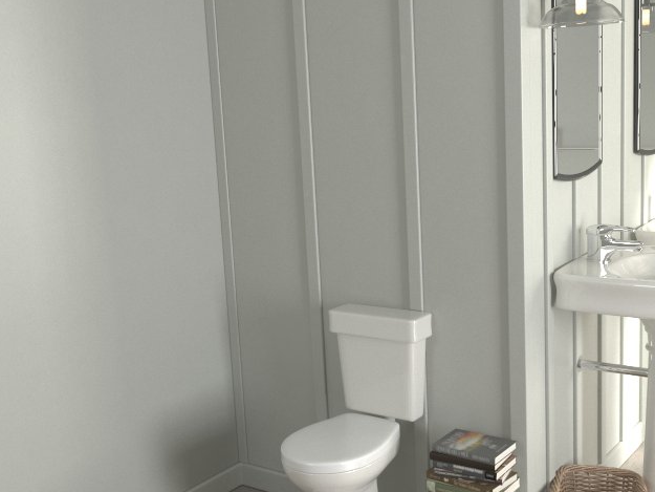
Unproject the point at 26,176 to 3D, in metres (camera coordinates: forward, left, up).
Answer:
(2.69, 0.89, 0.20)

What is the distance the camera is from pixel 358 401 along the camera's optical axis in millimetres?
3071

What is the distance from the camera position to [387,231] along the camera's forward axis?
3019 mm

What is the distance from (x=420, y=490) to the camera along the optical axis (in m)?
3.11

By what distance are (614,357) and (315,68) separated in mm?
1559

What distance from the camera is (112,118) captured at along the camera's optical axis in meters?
2.95

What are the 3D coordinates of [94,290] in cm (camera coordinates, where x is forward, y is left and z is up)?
(293, 75, -14)

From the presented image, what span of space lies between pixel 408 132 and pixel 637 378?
62.4 inches

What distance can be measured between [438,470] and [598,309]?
68 cm

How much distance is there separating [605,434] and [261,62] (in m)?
1.83

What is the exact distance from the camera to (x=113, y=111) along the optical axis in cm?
296

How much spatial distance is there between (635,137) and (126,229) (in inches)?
75.3

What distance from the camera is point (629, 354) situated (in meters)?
3.67

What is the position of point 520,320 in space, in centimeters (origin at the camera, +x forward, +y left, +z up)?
(280, -57, -22)

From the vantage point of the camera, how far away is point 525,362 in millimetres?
2811

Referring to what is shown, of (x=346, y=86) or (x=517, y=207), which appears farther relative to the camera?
(x=346, y=86)

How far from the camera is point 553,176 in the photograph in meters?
2.89

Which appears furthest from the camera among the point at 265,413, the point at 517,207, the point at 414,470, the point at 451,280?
the point at 265,413

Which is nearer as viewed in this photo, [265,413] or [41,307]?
[41,307]

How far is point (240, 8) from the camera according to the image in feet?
10.5

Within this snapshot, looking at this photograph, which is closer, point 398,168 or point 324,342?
point 398,168

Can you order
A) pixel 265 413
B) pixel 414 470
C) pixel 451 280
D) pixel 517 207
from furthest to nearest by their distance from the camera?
1. pixel 265 413
2. pixel 414 470
3. pixel 451 280
4. pixel 517 207

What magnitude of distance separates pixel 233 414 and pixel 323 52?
1.42 meters
